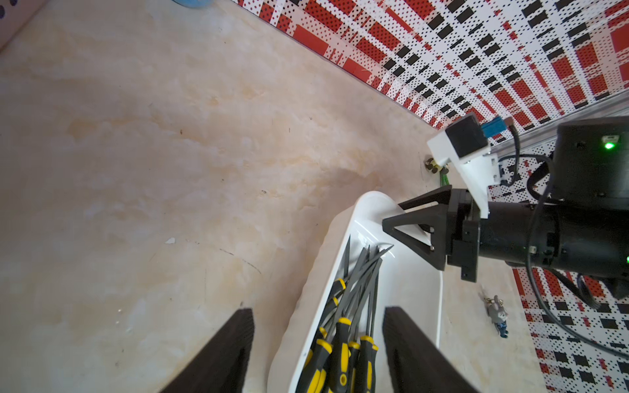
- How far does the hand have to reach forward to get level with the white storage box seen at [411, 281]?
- 16.1cm.
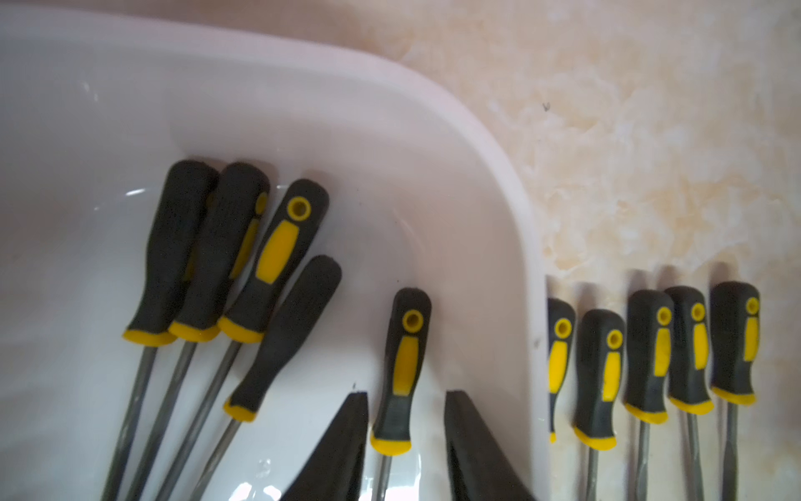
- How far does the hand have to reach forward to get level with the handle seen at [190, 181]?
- 3.4cm.
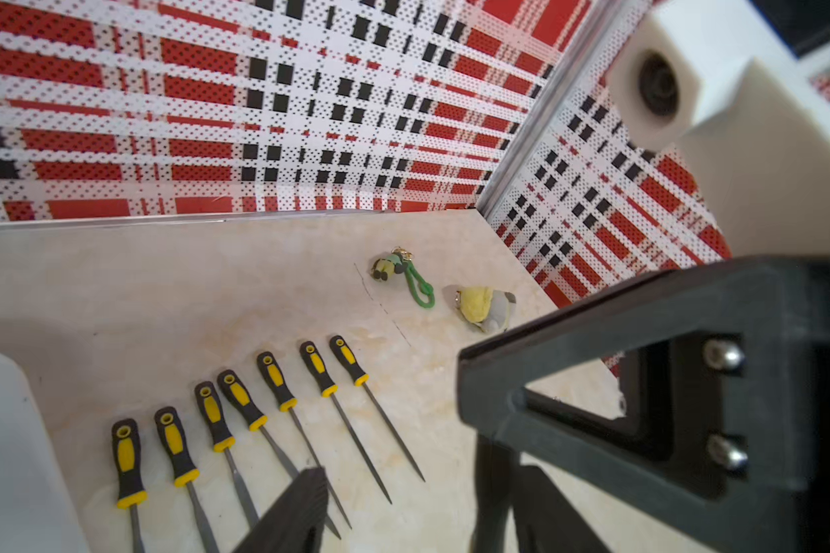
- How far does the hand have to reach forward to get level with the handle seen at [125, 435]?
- 12.3cm.
